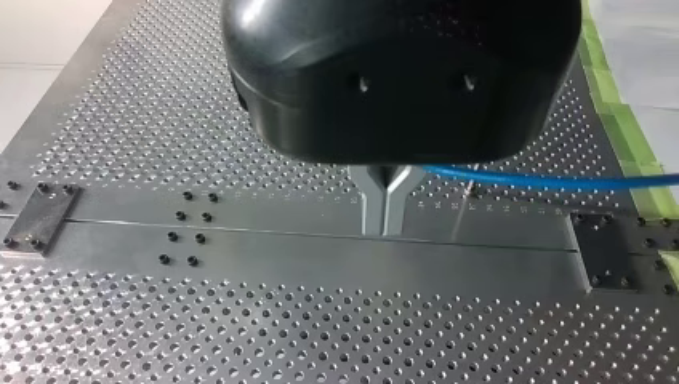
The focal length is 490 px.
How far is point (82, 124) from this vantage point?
2.155 feet

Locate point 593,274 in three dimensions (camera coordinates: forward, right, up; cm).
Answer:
(51.1, 26.0, -7.1)

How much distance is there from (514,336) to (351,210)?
0.724 ft

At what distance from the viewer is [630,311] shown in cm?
49.0

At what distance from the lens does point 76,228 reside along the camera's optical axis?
0.55 m

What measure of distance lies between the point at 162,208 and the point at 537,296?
423 millimetres

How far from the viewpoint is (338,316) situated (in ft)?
1.58

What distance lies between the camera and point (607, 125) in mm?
670

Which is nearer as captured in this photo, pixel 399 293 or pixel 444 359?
pixel 444 359

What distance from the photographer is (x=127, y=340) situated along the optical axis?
1.520 feet

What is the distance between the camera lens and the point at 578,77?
0.74 meters

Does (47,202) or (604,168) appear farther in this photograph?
(604,168)

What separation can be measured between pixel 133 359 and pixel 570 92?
666 mm

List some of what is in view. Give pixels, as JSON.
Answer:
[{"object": "blue cable", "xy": [530, 180]}]

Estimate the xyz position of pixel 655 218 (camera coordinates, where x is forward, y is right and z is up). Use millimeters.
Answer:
(566, 360, -13)

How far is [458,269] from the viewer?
519mm

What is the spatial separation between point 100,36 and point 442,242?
646 mm

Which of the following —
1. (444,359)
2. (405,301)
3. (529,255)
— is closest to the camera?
(444,359)
